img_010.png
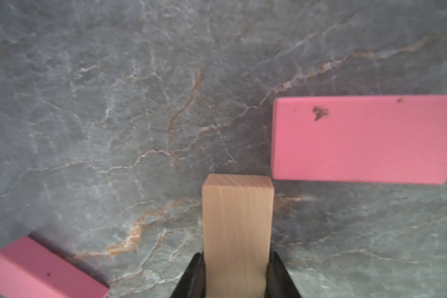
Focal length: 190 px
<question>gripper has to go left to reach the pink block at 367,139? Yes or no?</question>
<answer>No</answer>
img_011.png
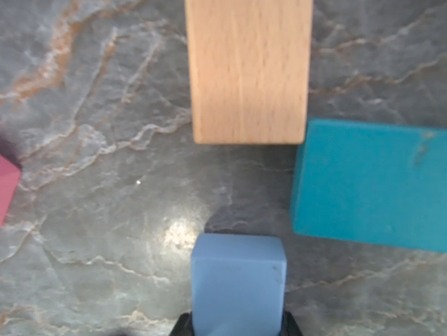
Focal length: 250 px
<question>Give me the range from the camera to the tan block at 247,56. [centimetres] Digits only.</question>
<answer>6.0</answer>
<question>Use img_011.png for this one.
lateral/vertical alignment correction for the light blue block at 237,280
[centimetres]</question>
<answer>0.2 right, 2.9 up</answer>
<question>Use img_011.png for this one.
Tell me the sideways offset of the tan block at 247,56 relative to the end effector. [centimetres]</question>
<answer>0.3 right</answer>
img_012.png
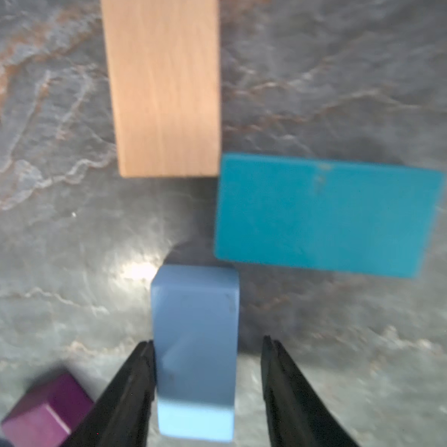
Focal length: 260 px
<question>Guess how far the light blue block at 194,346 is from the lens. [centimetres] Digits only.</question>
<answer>8.7</answer>
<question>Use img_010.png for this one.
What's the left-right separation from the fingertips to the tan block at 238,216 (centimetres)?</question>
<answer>0.2 right</answer>
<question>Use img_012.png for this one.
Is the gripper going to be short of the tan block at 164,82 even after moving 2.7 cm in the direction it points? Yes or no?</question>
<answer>No</answer>
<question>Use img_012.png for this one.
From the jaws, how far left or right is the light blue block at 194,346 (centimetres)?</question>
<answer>0.4 left</answer>
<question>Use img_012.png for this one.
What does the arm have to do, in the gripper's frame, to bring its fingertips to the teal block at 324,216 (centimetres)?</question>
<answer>3.3 right, 5.5 up, 0.3 forward</answer>
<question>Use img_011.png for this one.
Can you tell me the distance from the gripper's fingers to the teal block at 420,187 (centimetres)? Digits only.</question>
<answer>7.7</answer>
